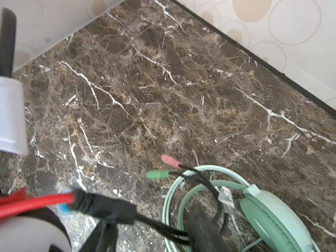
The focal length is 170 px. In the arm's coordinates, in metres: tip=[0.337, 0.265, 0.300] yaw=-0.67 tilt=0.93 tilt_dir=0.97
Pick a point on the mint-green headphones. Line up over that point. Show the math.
Mint-green headphones: at (274, 220)
Going straight down, the gripper lands at: (155, 213)
Offset right in the picture ≈ 0.158 m
Offset up in the picture ≈ -0.015 m
Picture right, in the arm's axes = (cos(yaw), sin(yaw)) = (cos(-0.67), sin(-0.67)) = (0.784, -0.621)
Picture up, in the arm's axes = (-sin(yaw), cos(yaw)) = (0.621, 0.784)
Move = offset right × picture right + offset up × picture up = 0.158 × (0.784, -0.621) + (-0.015) × (0.621, 0.784) = (0.115, -0.110) m
New position = tip + move = (0.337, 0.265) + (0.115, -0.110) = (0.452, 0.155) m
Distance to move = √(0.115² + (-0.110)²) = 0.159 m
Lined up before moving (within 0.02 m)? 0.159 ≥ 0.02, so no
